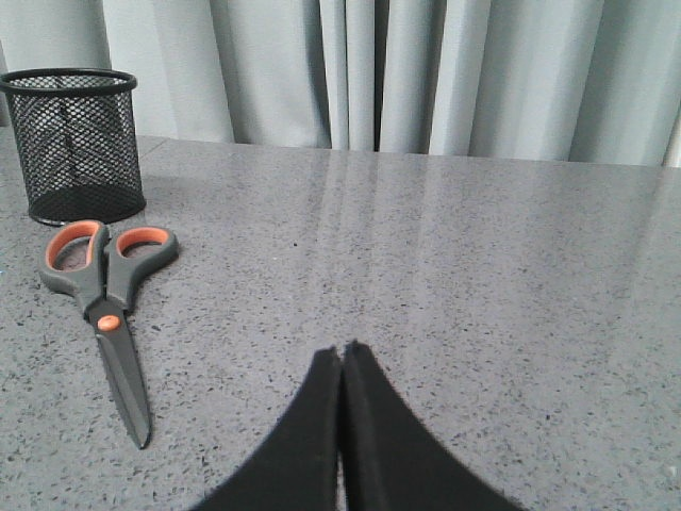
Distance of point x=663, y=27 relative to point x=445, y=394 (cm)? 51.0 centimetres.
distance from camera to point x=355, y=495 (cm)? 7.8 centimetres.
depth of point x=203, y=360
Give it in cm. 24.8 centimetres.
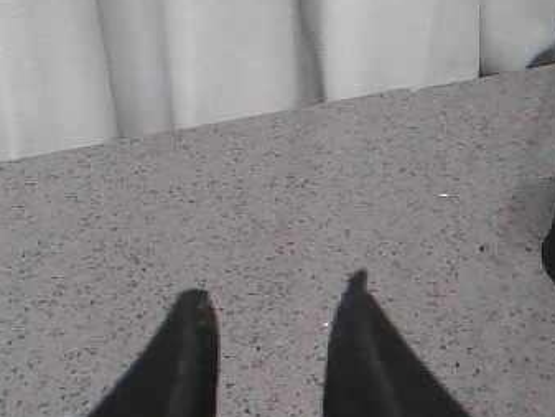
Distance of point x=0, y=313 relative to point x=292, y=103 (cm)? 26.3 centimetres.
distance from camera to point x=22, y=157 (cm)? 52.8 centimetres.
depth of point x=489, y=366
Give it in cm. 40.3 centimetres.
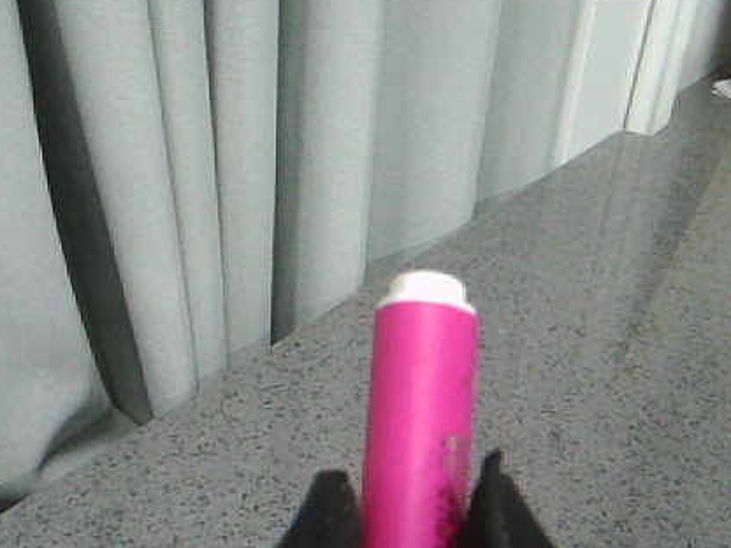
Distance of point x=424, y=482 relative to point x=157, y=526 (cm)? 23.1 centimetres.
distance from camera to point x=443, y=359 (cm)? 11.3 centimetres.
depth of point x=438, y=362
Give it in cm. 11.2 centimetres.
